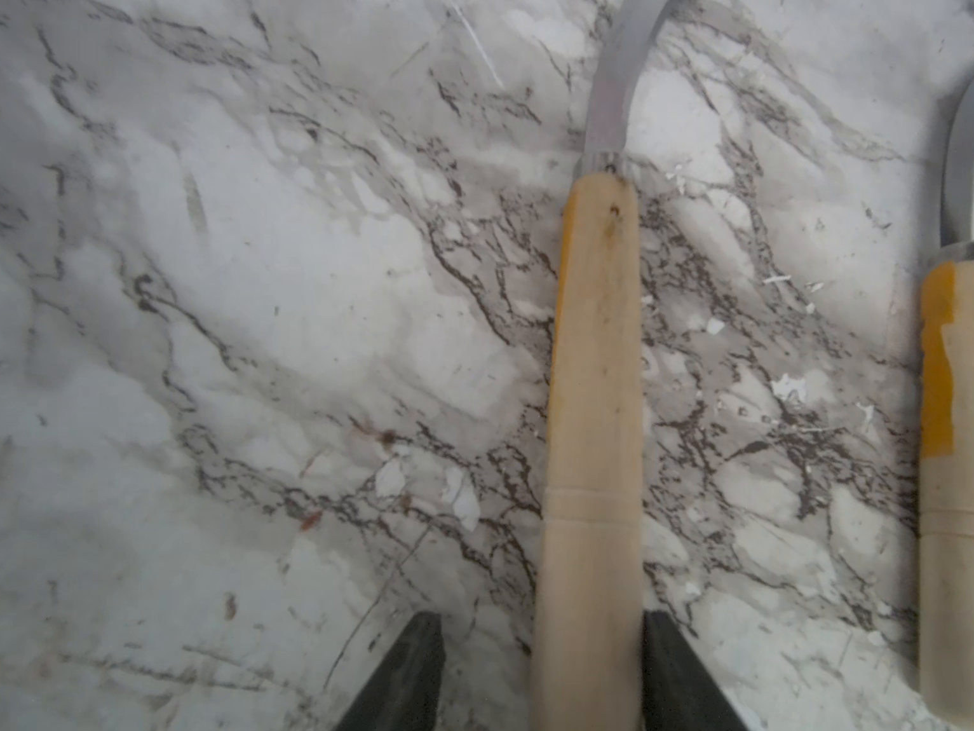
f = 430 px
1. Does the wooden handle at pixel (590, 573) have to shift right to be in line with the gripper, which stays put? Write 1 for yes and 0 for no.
0
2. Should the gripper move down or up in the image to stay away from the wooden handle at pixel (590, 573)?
down
